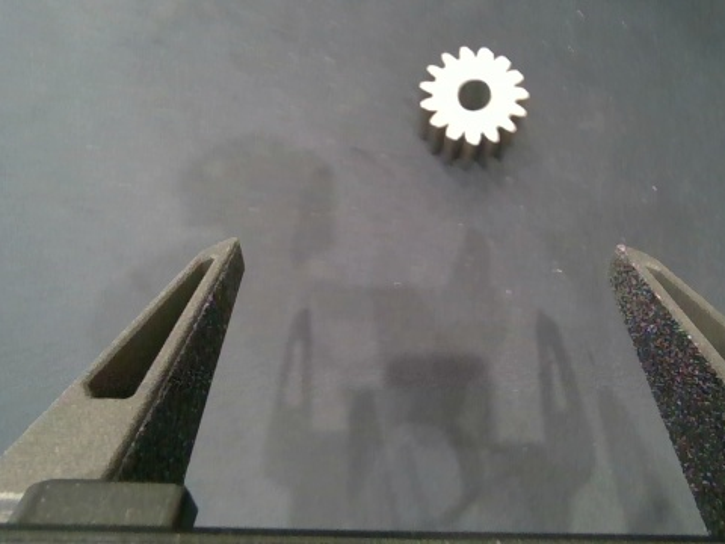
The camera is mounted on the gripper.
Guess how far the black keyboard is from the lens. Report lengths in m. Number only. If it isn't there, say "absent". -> absent
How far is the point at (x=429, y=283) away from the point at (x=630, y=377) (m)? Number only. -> 0.092
